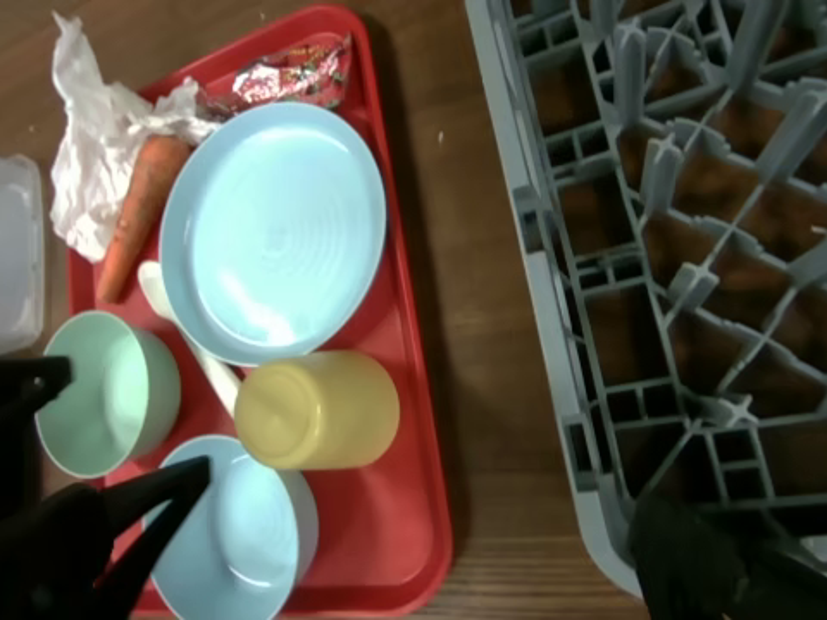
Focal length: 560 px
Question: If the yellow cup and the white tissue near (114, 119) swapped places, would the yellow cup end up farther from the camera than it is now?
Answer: Yes

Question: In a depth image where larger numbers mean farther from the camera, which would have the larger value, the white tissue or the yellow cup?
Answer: The white tissue

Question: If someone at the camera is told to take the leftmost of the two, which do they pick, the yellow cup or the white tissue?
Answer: The white tissue

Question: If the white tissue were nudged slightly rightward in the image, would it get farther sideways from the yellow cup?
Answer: No

